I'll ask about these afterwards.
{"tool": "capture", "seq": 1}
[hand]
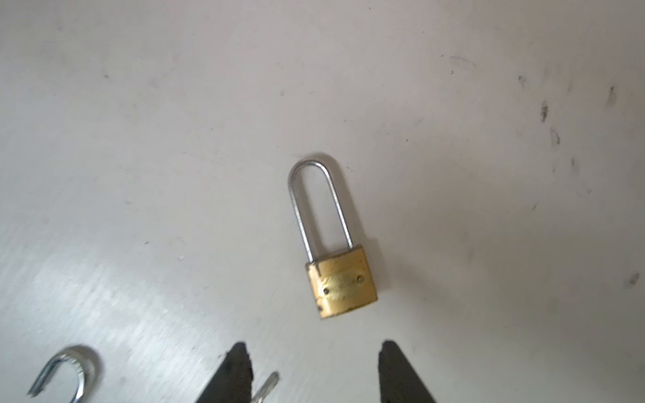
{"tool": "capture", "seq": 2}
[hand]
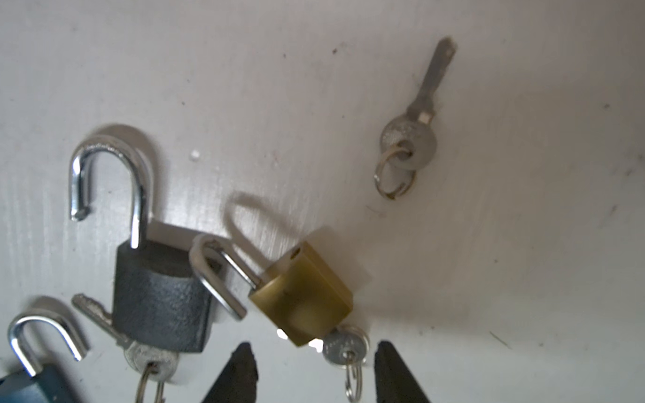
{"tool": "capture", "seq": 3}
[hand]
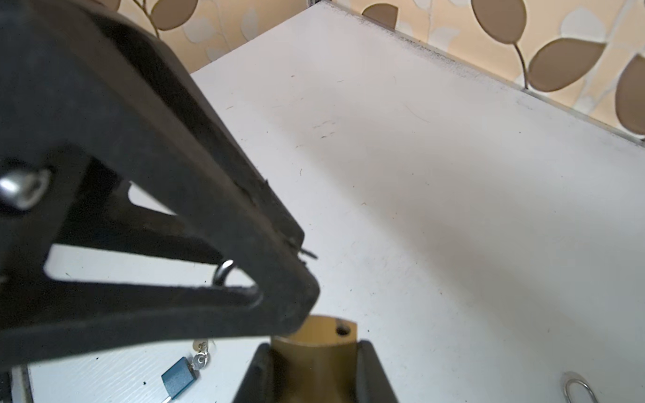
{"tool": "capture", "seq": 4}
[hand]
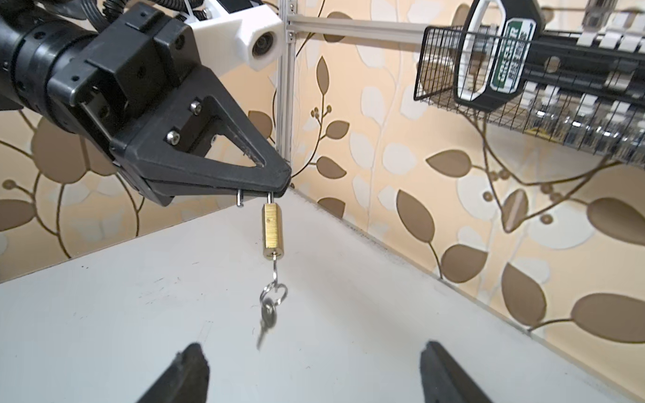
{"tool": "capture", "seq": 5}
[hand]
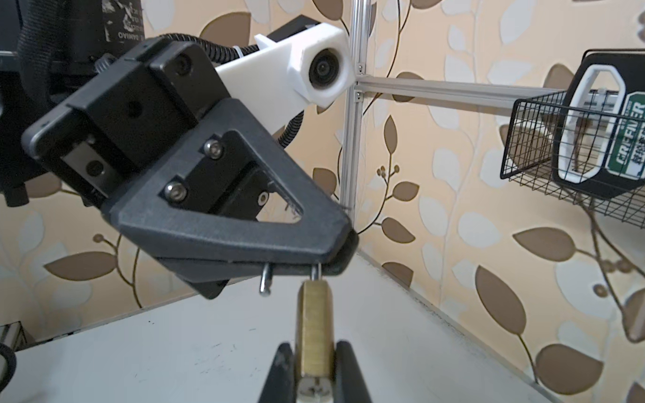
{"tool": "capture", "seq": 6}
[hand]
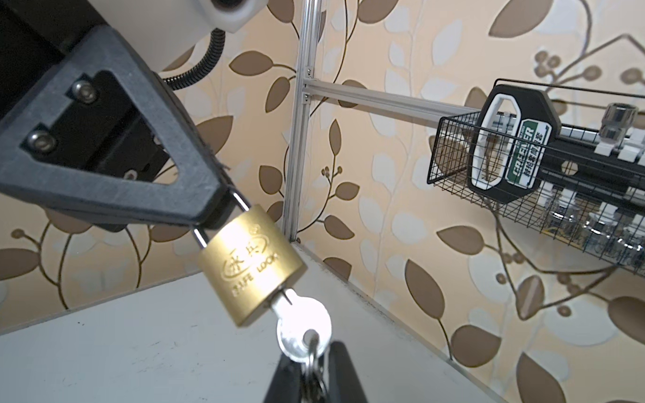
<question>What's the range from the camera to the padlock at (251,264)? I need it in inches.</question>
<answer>~3.5 inches</answer>
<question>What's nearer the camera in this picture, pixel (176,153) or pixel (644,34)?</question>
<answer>pixel (176,153)</answer>
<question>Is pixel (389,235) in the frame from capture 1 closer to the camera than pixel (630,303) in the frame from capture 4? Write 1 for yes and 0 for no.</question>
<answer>1</answer>
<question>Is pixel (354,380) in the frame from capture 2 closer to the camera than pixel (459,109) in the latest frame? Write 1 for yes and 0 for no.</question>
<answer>1</answer>
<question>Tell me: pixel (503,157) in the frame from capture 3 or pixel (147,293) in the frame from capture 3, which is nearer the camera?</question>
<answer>pixel (147,293) in the frame from capture 3</answer>
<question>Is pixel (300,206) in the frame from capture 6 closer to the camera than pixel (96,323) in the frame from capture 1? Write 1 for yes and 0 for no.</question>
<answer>0</answer>
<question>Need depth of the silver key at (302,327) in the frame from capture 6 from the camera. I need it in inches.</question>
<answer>~3.5 inches</answer>
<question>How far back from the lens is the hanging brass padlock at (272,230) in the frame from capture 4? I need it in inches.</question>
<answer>~6.7 inches</answer>
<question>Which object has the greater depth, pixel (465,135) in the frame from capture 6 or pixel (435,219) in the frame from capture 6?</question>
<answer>pixel (435,219) in the frame from capture 6</answer>
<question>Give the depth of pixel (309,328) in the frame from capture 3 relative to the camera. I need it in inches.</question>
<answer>~3.6 inches</answer>
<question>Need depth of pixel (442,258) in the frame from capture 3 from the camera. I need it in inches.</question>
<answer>~14.1 inches</answer>
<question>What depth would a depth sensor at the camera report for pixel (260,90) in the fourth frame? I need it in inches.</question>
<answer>~32.3 inches</answer>
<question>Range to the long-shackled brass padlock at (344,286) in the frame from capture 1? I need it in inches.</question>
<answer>~6.2 inches</answer>
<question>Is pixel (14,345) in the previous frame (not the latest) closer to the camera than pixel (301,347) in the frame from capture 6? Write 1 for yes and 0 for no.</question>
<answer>0</answer>
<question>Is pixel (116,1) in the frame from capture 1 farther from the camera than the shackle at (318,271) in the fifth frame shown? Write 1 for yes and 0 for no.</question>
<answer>1</answer>
